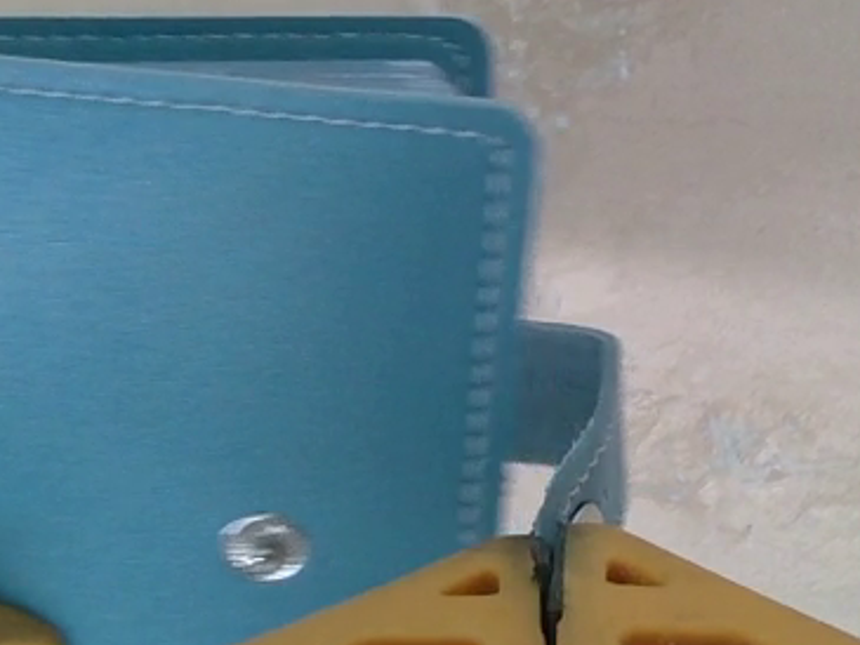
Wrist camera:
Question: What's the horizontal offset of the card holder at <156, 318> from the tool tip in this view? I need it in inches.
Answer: Estimate: 1.6 inches to the left.

